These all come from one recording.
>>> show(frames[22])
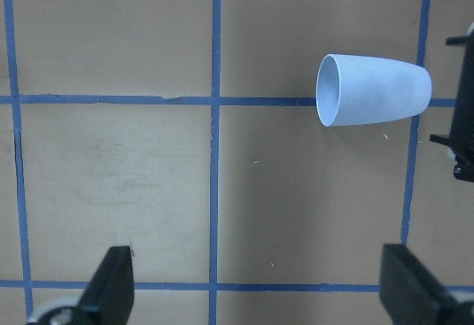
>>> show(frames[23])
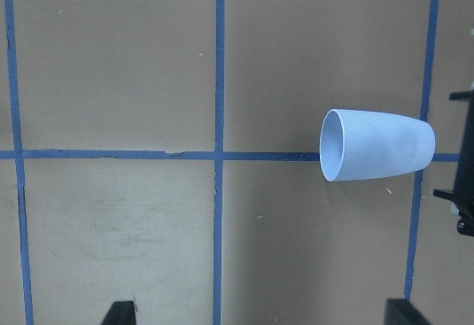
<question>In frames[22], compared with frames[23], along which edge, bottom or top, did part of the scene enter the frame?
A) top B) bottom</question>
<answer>B</answer>
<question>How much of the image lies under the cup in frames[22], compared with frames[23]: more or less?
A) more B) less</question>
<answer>A</answer>
